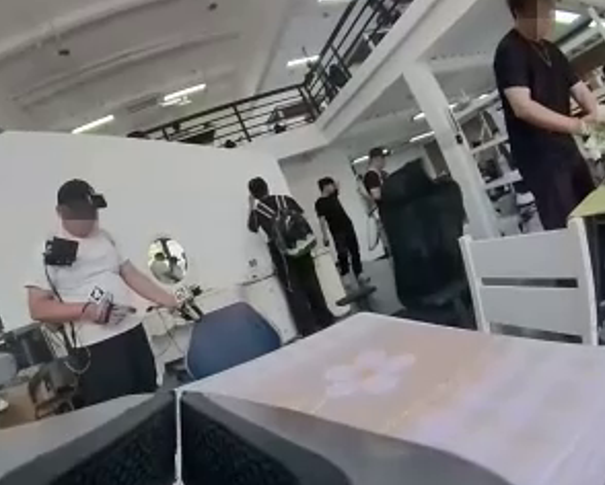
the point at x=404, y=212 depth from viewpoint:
1.60 m
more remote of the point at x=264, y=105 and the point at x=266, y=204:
The point at x=264, y=105
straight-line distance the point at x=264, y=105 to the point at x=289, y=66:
2.98 m
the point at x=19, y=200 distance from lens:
2.67 m
